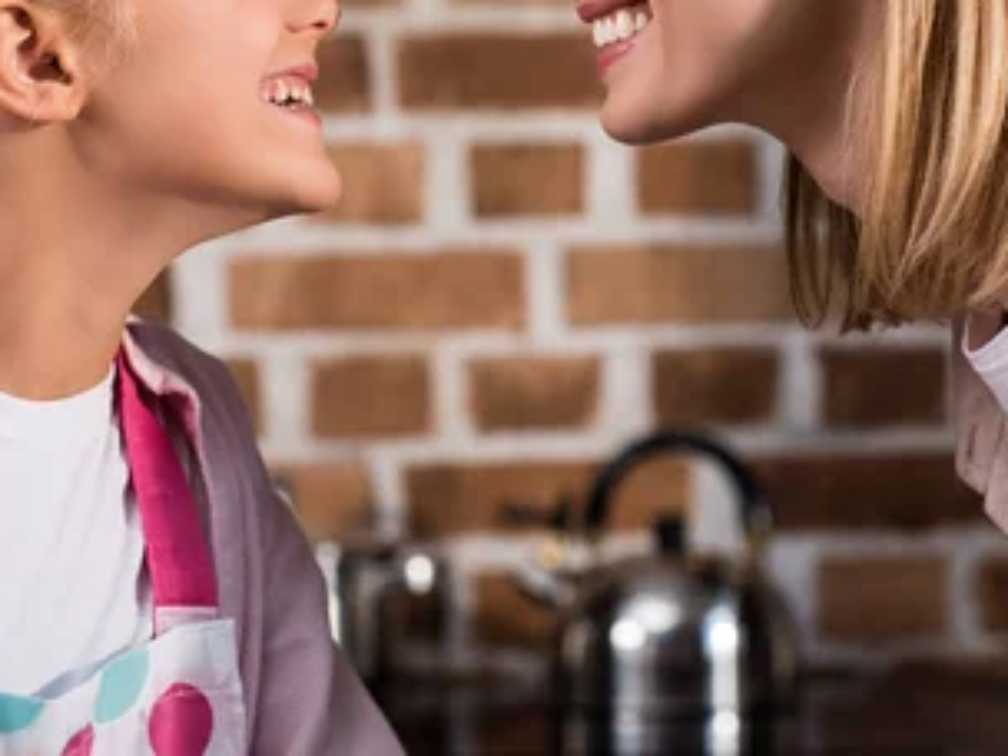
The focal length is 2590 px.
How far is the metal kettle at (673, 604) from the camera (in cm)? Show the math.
Opposite edges: (659, 428), (659, 755)
Real size ≈ 26.0 cm
Size in pixels = 755 − 428 = 327 px
Depth = focal length × real size / size in pixels = 2590 × 26.0 / 327 = 205.9 cm
